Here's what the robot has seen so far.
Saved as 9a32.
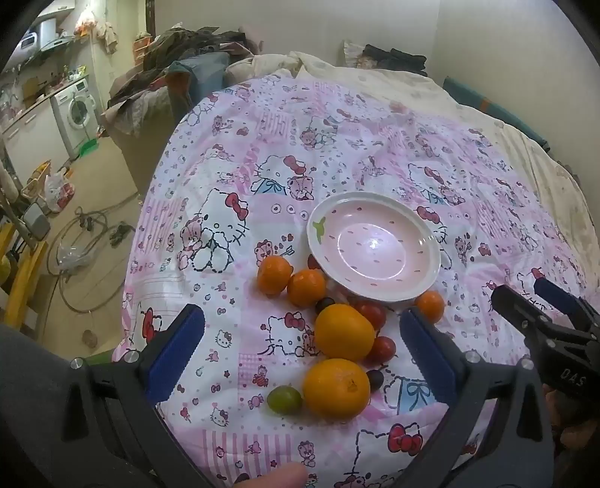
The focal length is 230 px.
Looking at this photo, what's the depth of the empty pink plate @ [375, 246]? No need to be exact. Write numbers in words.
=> thirty-three centimetres
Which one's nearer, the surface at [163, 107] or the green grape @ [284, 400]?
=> the green grape @ [284, 400]
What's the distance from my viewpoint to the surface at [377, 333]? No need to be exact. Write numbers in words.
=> twenty-four centimetres
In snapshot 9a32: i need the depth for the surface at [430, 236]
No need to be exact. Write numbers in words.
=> thirty-two centimetres
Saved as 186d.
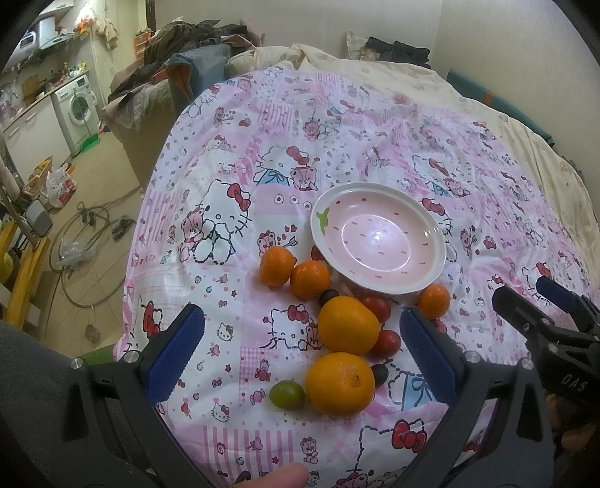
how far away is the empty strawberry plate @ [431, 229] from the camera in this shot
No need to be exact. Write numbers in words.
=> thirty-one centimetres
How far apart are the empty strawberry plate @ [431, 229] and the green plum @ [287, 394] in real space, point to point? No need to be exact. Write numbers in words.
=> thirty centimetres
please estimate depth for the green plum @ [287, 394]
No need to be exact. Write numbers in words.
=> seventeen centimetres
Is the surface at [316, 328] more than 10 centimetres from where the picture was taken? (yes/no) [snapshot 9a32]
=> yes
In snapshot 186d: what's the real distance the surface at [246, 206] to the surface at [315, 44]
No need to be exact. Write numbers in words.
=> one hundred fifty-one centimetres
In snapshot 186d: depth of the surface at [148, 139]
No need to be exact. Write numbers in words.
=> sixty-four centimetres
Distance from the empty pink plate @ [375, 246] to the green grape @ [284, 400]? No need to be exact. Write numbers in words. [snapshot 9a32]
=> twenty-four centimetres
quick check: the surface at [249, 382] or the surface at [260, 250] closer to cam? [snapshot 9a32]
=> the surface at [249, 382]
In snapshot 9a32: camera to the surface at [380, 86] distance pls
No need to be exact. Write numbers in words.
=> ninety-seven centimetres
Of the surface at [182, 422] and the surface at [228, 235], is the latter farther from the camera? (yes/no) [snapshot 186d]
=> yes
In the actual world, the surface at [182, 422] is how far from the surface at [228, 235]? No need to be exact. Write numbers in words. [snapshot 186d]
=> twenty-two centimetres
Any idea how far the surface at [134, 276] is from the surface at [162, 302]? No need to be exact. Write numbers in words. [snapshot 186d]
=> eleven centimetres
